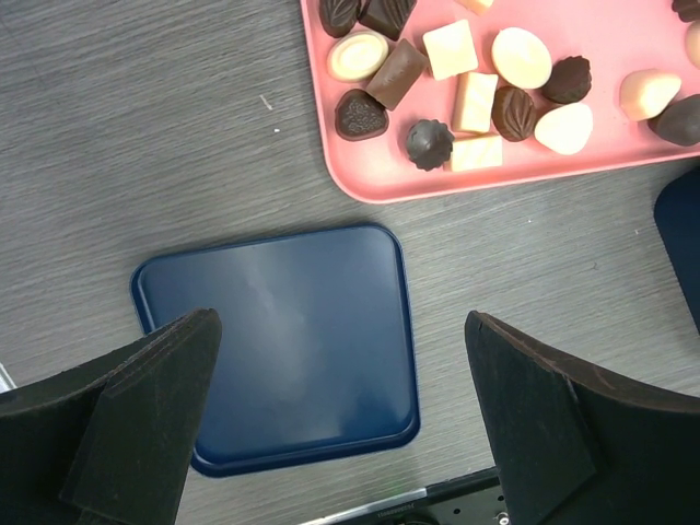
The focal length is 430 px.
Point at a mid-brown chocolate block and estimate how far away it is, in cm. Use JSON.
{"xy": [405, 66], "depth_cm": 24.5}
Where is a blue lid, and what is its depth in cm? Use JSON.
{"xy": [314, 377], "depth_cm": 32.9}
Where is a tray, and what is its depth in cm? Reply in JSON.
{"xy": [626, 37], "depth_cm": 26.6}
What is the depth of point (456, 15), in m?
0.255
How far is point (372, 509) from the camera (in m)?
0.375
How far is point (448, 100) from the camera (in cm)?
27.0
